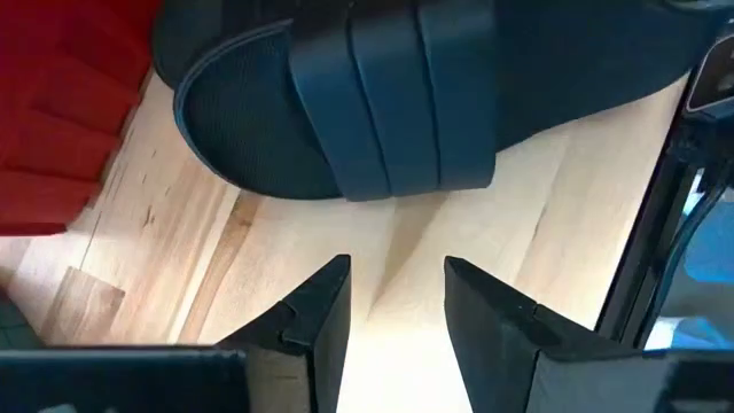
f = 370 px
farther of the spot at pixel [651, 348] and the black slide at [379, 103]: spot at pixel [651, 348]
